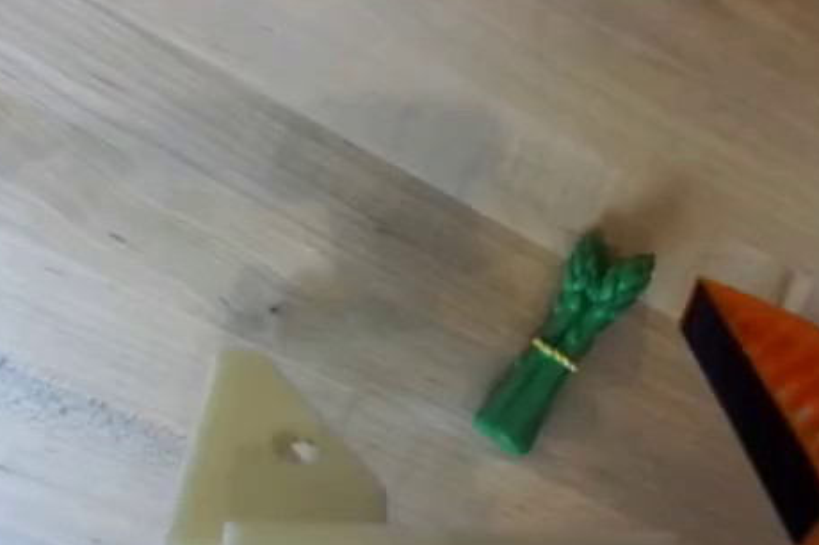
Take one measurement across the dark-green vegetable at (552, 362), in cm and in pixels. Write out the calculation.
Physical span ≈ 10.2 cm
Edges: (502, 447), (617, 254)
Span in the image = √((617 - 502)² + (447 - 254)²) = 225 px
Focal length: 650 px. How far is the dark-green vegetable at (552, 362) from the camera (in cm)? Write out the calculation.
Distance from the camera = focal length · physical span / span in the image = 650 · 10.2 / 225 = 29.5 cm
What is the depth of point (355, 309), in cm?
28.1
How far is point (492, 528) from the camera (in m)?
0.295
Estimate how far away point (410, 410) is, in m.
0.287
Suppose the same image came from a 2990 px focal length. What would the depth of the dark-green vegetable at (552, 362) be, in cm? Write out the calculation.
Distance from the camera = focal length · physical span / span in the image = 2990 · 10.2 / 225 = 135.5 cm
